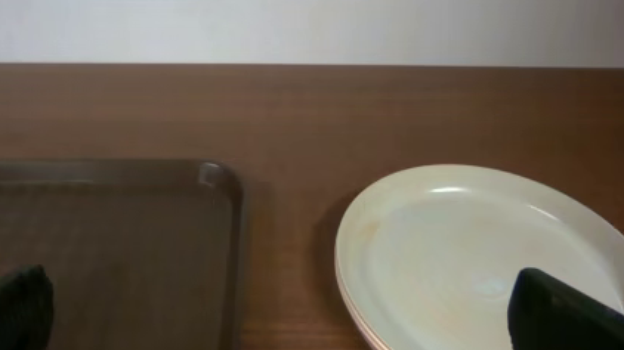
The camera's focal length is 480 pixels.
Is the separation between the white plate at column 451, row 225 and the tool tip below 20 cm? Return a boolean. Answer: False
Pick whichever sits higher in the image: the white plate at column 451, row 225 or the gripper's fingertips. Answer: The white plate at column 451, row 225
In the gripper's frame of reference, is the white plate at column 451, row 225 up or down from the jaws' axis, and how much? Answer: Down by 15.0 cm
